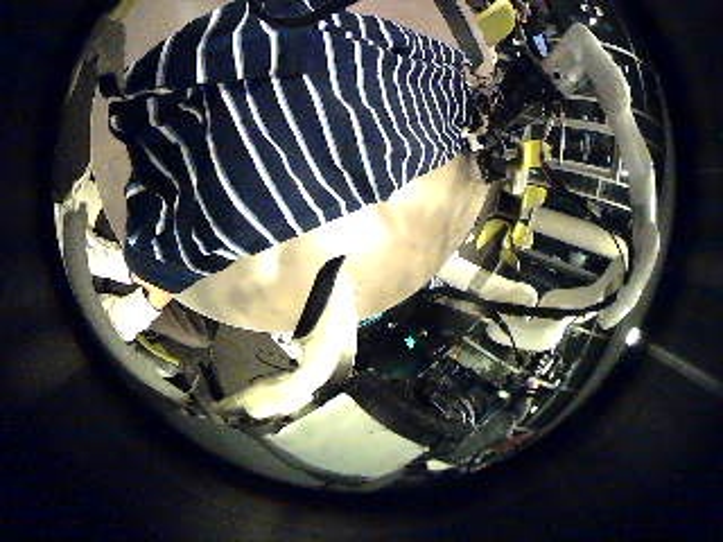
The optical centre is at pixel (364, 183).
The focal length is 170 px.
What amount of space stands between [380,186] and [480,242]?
2.993 m

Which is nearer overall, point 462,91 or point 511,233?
point 462,91

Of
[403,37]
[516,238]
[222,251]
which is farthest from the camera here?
[516,238]

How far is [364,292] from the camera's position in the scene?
0.870 feet

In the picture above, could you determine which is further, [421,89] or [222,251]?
[421,89]

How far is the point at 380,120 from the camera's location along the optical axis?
0.179 meters

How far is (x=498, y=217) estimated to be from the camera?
243.4 centimetres

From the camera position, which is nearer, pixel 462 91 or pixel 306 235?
pixel 306 235

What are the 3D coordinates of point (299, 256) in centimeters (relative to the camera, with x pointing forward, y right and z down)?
(19.7, -8.1, 9.2)

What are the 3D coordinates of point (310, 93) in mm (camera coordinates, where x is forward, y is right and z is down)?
(138, -48, -79)

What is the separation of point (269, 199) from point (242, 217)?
0.027 m

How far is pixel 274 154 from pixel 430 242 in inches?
12.89

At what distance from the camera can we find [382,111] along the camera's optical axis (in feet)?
0.603

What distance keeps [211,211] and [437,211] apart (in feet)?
1.133

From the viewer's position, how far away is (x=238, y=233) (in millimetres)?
117

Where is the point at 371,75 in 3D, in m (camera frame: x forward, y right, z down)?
(0.168, 0.008, -0.117)

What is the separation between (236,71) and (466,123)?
0.391 metres

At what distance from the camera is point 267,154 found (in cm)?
13.0

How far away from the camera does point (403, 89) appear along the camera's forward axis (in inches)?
7.99

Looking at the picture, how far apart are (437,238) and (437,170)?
0.150m

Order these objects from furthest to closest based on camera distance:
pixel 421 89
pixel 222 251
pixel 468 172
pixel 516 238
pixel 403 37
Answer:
pixel 516 238, pixel 468 172, pixel 421 89, pixel 403 37, pixel 222 251

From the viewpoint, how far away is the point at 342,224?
0.724ft

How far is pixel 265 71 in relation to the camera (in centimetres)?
10.9
